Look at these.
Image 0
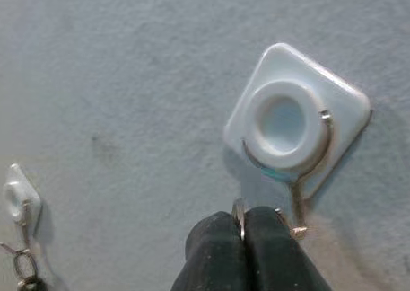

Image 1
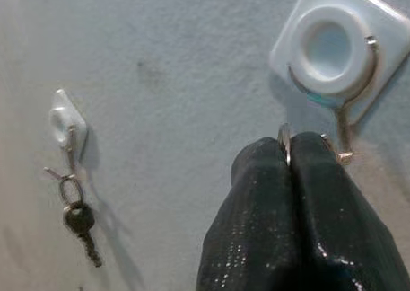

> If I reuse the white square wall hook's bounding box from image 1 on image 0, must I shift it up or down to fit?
down
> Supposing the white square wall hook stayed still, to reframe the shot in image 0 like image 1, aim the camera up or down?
down
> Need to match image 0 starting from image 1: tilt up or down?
up
